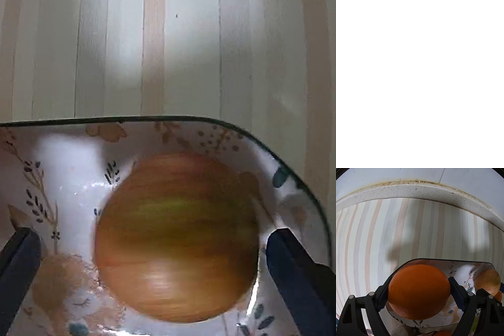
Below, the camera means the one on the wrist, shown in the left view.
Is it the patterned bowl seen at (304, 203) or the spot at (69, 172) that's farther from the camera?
The spot at (69, 172)

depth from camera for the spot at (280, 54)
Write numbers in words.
One hundred forty-one millimetres

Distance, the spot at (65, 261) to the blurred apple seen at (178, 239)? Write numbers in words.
One hundred millimetres

